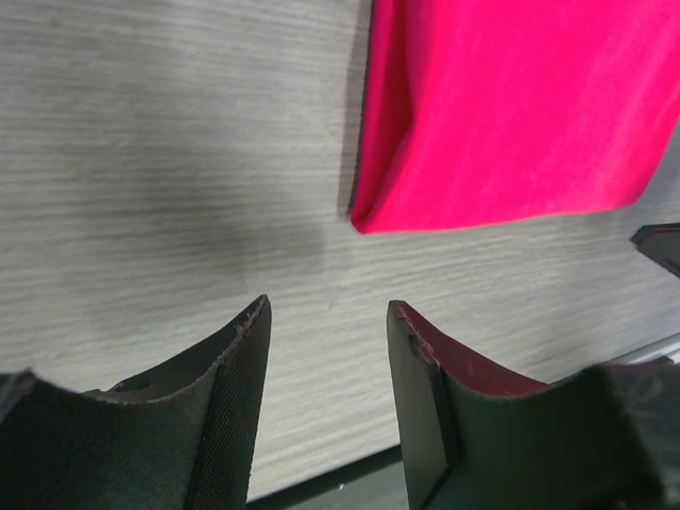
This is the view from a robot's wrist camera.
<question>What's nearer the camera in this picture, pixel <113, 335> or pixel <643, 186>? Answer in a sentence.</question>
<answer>Looking at pixel <113, 335> and pixel <643, 186>, what sits nearer the lens is pixel <113, 335>.</answer>
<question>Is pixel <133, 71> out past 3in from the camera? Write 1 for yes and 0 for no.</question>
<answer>1</answer>
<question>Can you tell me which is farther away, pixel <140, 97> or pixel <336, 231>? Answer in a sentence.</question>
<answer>Seen from the camera, of pixel <140, 97> and pixel <336, 231> the further one is pixel <336, 231>.</answer>
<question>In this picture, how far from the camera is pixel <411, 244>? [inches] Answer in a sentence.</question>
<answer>The depth at pixel <411, 244> is 7.5in.</answer>
